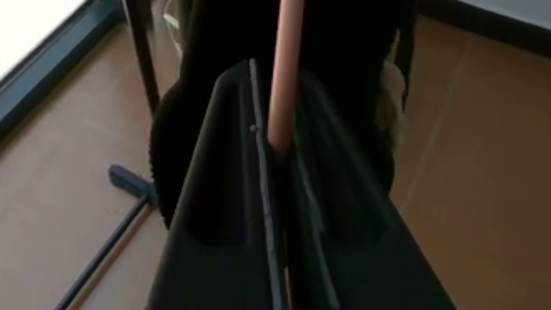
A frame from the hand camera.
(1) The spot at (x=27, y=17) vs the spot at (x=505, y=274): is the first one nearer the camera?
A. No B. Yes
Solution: A
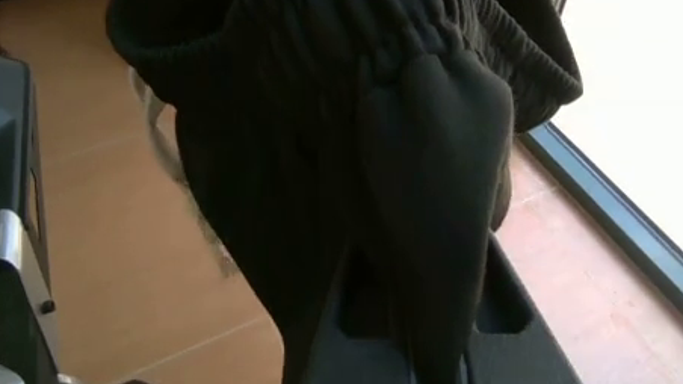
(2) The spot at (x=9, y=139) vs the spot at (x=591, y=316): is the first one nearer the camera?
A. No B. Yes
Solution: B
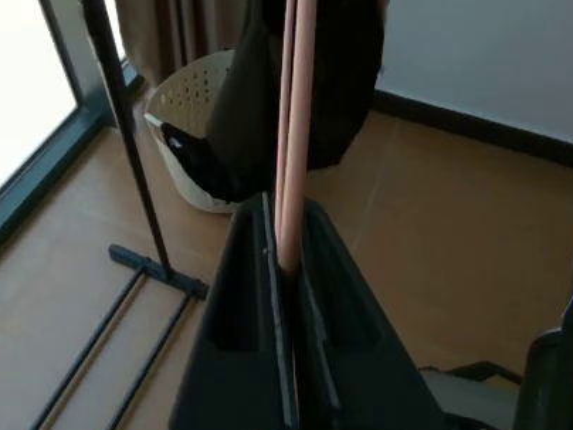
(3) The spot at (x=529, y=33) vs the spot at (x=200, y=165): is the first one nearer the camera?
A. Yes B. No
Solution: B
